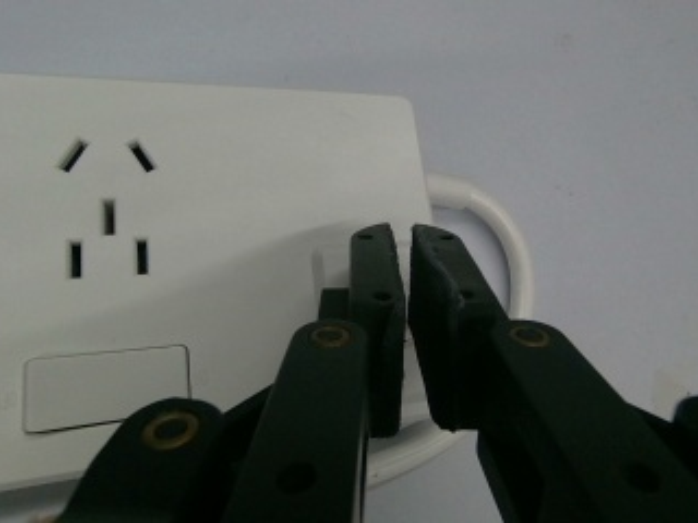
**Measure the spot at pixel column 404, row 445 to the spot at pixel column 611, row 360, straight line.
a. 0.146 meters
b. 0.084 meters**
b.

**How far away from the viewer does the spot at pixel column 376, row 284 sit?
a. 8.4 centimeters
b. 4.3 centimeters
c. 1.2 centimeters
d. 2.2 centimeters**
a.

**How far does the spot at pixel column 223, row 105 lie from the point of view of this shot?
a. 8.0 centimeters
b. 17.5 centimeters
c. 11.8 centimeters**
c.

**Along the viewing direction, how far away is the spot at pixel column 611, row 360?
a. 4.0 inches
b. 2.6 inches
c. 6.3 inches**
c.

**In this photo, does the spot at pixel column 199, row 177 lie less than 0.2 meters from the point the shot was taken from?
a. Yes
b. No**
a.

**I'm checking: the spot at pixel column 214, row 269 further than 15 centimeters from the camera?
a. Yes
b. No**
b.

